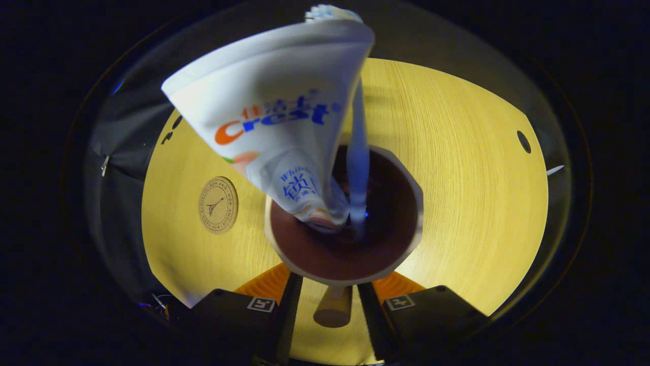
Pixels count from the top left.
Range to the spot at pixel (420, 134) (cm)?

16.8cm

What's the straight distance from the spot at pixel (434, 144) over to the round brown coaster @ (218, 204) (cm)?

30.9cm

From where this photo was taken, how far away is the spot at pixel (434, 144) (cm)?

16.3cm

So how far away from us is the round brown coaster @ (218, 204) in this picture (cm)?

20.2cm

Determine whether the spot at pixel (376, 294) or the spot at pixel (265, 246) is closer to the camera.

The spot at pixel (376, 294)

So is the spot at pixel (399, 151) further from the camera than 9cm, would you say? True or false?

True

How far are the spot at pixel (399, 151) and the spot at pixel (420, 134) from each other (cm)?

4.3cm

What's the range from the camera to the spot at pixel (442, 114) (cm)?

16.6cm

